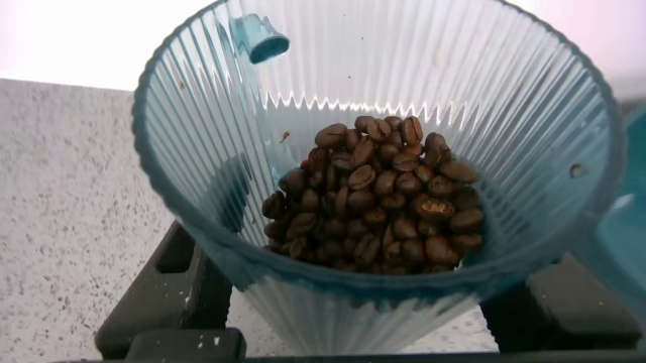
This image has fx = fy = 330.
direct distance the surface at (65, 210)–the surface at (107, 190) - 3.4 cm
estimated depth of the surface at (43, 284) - 23.0 cm
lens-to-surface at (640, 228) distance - 24.8 cm
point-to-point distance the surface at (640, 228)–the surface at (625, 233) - 1.5 cm
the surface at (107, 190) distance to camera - 27.5 cm
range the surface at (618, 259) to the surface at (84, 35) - 43.0 cm
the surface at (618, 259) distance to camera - 16.2 cm
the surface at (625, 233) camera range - 24.5 cm
